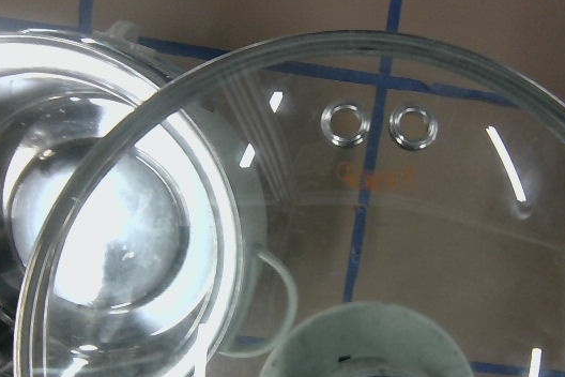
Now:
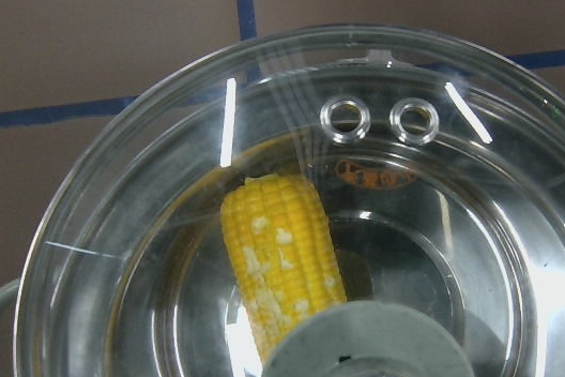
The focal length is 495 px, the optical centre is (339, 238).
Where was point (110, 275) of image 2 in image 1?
out of view
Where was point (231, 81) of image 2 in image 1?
out of view
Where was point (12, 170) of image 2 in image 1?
out of view
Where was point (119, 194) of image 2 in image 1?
out of view
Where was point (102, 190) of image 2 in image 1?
out of view
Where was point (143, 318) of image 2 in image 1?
out of view
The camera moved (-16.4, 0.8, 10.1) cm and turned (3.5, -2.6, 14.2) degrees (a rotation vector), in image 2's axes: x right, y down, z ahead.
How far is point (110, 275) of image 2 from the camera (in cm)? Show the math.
Same point in image 1: out of view, so can't triangulate
Estimated depth ≈ 19.4 cm
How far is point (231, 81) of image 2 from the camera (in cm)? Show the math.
Same point in image 1: out of view, so can't triangulate
Estimated depth ≈ 18.3 cm
